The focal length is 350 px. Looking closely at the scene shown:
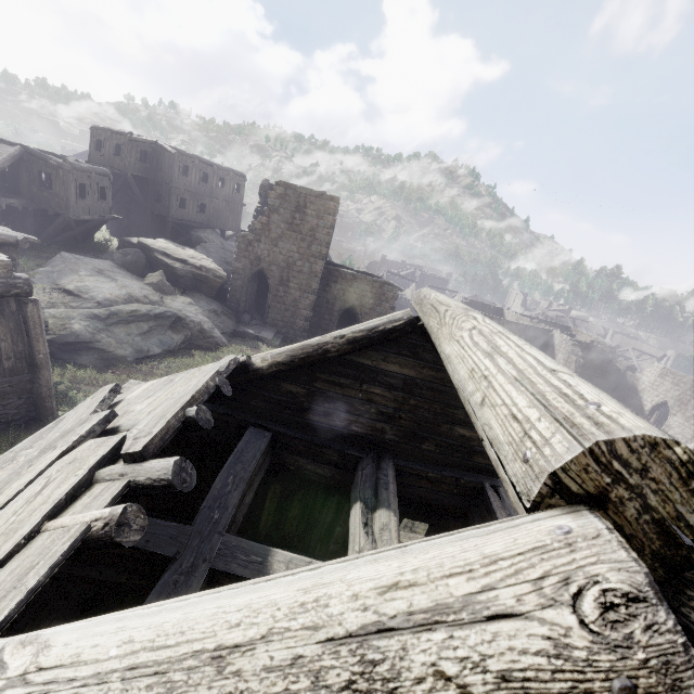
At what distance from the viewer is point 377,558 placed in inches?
35.8

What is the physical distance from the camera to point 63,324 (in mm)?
13398

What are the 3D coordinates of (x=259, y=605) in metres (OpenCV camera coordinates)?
(-0.22, 0.66, 0.89)

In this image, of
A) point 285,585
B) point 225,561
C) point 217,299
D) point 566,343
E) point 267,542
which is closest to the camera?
point 285,585

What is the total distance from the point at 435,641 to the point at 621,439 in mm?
605

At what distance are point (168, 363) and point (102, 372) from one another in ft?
8.82

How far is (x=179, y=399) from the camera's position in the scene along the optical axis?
397 cm

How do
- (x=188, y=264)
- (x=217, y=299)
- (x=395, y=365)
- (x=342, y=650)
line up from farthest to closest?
1. (x=217, y=299)
2. (x=188, y=264)
3. (x=395, y=365)
4. (x=342, y=650)

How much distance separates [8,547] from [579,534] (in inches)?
134

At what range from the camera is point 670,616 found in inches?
24.9

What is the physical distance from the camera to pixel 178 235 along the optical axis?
113 ft

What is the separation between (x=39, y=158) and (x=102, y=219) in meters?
4.83

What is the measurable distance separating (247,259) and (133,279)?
22.8 ft

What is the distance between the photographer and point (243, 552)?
145 inches

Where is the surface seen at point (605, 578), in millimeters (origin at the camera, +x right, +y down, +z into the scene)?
(514, 460, 689)

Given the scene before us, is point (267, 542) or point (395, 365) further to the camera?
point (267, 542)

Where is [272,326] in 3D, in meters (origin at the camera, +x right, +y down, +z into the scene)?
(-5.43, -1.47, 25.34)

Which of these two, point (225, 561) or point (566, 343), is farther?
point (566, 343)

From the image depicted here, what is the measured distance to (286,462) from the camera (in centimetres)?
601

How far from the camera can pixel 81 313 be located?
14.1 metres

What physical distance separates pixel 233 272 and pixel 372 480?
21.7 meters

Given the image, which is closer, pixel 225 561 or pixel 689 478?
pixel 689 478

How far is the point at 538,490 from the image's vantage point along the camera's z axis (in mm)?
866
